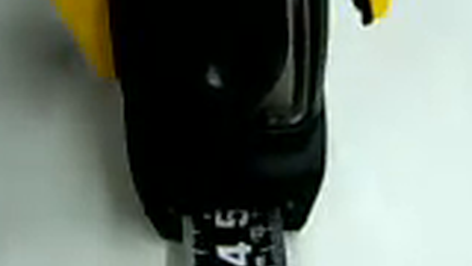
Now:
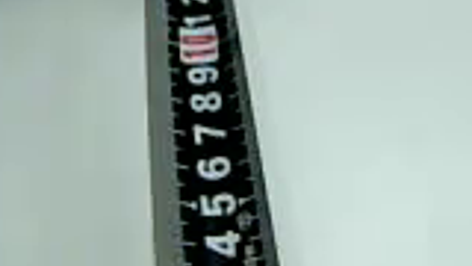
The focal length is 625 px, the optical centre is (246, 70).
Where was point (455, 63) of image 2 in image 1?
out of view
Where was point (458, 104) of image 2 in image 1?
out of view
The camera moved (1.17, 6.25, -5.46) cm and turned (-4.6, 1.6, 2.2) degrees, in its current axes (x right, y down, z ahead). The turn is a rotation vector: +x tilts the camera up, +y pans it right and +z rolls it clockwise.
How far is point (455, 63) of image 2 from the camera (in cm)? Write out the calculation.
In image 1: out of view, so can't triangulate
Depth ~ 18.2 cm
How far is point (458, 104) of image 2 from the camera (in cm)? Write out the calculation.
In image 1: out of view, so can't triangulate
Depth ~ 17.3 cm
